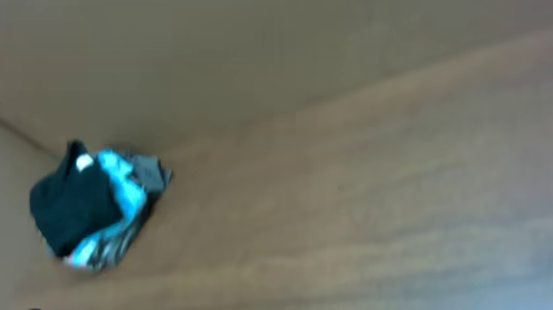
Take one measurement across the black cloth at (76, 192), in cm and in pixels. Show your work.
Physical size ≈ 18.4 cm
Opposite edges: (35, 221), (105, 173)
Apparent size = √((105 - 35)² + (221 - 173)²) = 85 px
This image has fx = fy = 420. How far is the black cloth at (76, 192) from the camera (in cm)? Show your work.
Depth = focal length × physical size / apparent size = 420 × 18.4 / 85 = 90.9 cm
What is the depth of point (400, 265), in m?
0.564
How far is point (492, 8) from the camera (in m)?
0.688
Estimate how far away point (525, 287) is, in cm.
46.9
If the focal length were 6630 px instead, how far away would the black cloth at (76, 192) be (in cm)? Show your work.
Depth = focal length × physical size / apparent size = 6630 × 18.4 / 85 = 1435.2 cm
